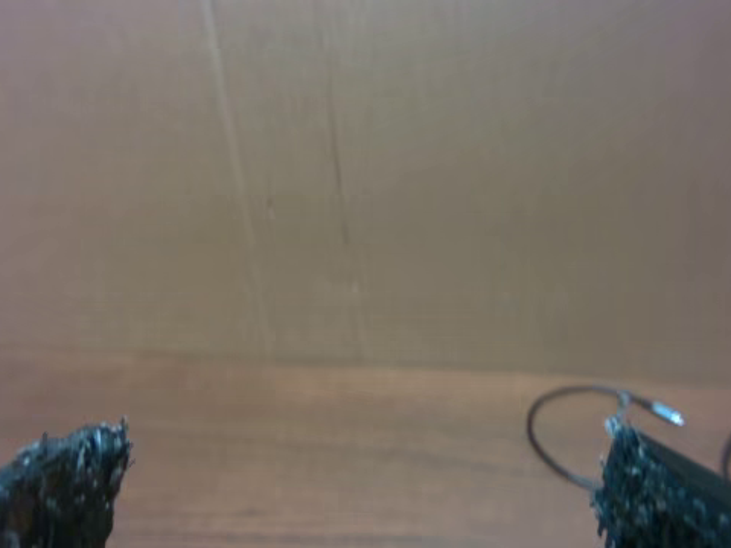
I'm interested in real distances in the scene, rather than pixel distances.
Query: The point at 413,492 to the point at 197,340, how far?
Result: Around 0.429 meters.
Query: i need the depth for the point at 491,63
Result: Around 0.501 meters.
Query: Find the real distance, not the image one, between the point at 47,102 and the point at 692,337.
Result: Around 0.864 meters.
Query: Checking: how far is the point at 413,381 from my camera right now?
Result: Around 0.640 meters.
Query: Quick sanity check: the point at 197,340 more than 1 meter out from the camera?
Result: Nope.
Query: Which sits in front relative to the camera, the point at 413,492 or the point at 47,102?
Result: The point at 413,492.
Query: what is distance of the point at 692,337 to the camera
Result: Around 0.550 meters.
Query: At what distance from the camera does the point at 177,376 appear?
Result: Around 0.719 meters.
